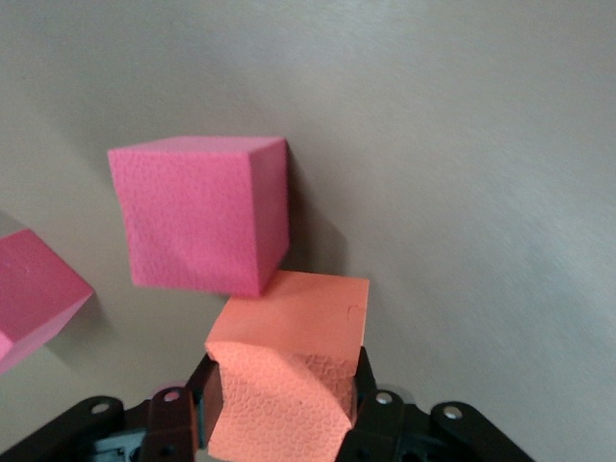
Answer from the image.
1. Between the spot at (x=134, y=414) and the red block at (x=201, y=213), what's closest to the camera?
The spot at (x=134, y=414).
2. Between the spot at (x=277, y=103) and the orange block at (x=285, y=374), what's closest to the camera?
The orange block at (x=285, y=374).
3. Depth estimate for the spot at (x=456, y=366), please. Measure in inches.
The depth is 8.8 in.
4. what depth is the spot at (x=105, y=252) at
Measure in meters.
The camera is 0.239 m from the spot at (x=105, y=252).
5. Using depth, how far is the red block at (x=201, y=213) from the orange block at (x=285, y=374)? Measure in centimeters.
~7.1 cm
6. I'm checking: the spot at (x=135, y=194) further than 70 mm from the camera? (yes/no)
Yes
